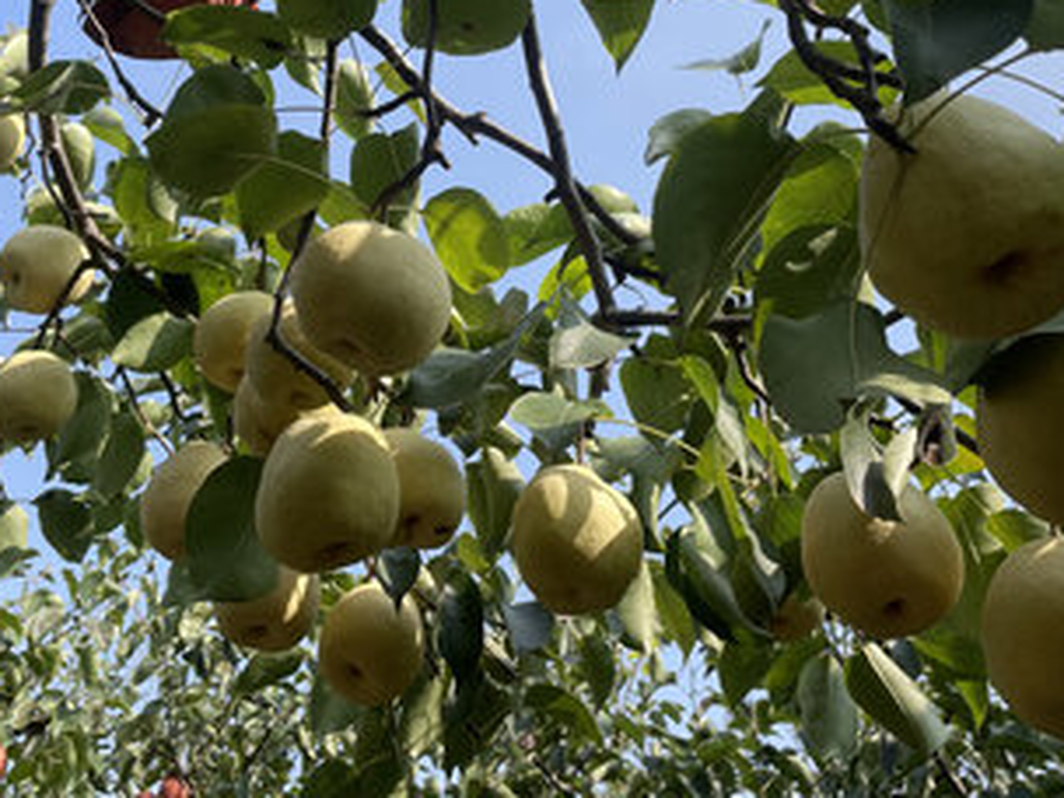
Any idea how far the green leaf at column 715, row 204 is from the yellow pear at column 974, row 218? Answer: My estimate is 11.2 cm.
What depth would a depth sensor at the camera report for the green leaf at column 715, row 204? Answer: The camera is 83.4 cm from the green leaf at column 715, row 204.
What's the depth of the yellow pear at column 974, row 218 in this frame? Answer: The depth is 75.8 cm.
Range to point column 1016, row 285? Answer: I'd estimate 77.3 cm.
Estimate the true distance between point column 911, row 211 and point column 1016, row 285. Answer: Straight line: 4.6 cm.
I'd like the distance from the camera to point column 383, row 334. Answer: Roughly 100.8 cm from the viewpoint.
